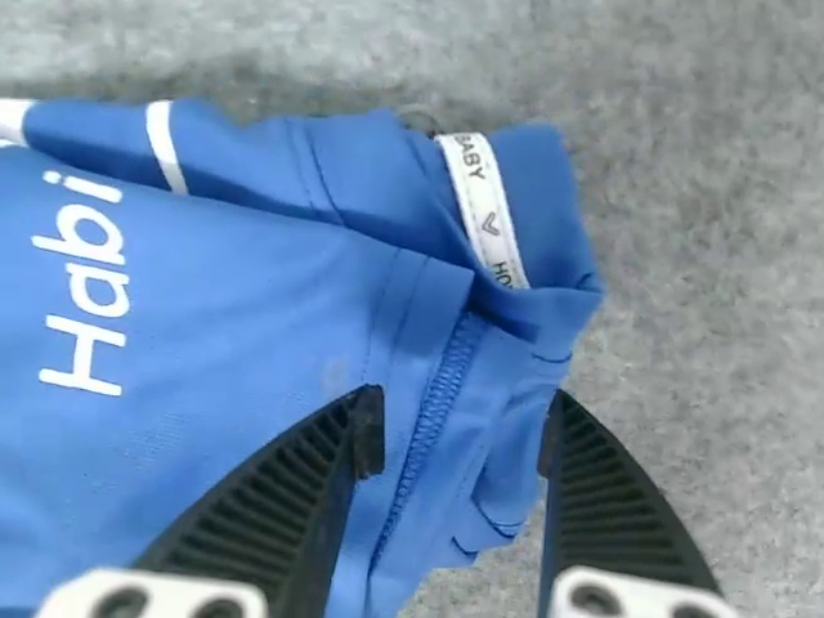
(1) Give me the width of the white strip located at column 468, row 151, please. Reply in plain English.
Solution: Side to side, the width of the white strip located at column 468, row 151 is about 0.4 inches.
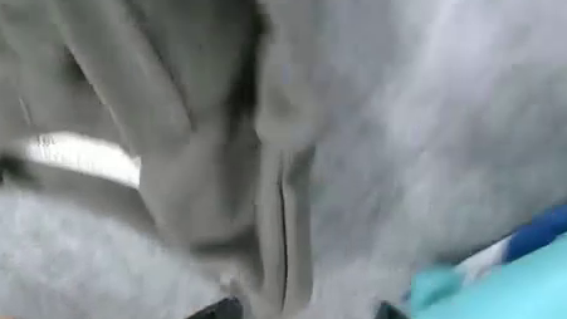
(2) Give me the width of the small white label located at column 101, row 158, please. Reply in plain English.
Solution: Side to side, the width of the small white label located at column 101, row 158 is about 0.5 inches.
